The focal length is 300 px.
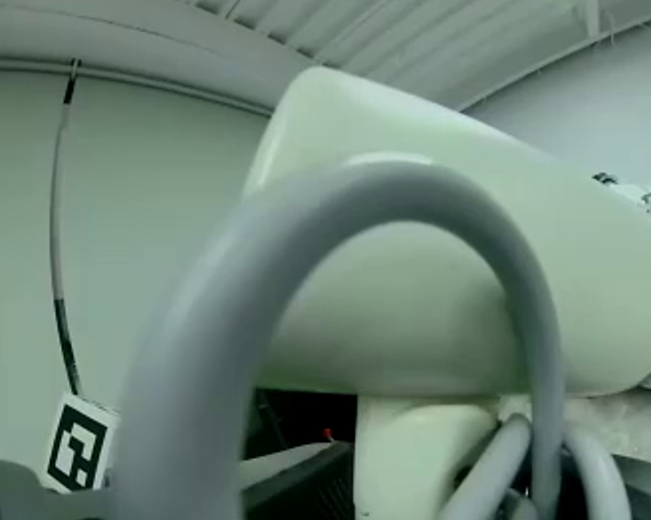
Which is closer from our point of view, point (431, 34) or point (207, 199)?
point (207, 199)

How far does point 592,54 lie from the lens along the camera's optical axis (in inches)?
67.73

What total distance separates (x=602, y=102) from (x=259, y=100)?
273.9cm

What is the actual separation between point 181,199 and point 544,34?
119.91 inches

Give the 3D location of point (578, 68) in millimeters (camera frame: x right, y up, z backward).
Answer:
(2069, 1868, -1836)

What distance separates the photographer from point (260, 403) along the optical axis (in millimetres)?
739

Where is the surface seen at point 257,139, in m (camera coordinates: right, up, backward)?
(-0.457, 0.752, -1.962)

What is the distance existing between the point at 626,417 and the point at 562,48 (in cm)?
298.6

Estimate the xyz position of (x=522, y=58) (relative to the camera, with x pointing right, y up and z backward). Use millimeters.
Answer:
(1595, 1921, -2069)

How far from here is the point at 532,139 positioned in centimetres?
221.0

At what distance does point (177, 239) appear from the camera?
4.611 feet

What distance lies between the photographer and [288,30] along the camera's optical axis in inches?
72.36

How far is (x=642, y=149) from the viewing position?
4.816 feet

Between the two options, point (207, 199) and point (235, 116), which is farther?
point (235, 116)

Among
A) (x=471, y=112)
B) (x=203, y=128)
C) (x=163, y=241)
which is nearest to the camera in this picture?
(x=163, y=241)

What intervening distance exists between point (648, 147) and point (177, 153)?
3.26 m

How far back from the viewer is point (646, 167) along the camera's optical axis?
145.0 centimetres

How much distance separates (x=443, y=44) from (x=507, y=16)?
0.56m

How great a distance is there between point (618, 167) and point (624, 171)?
2.44 inches

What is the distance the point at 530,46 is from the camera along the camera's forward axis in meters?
2.00

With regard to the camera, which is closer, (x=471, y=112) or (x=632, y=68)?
(x=632, y=68)

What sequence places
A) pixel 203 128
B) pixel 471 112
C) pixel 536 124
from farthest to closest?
1. pixel 471 112
2. pixel 536 124
3. pixel 203 128

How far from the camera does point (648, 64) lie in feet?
4.40
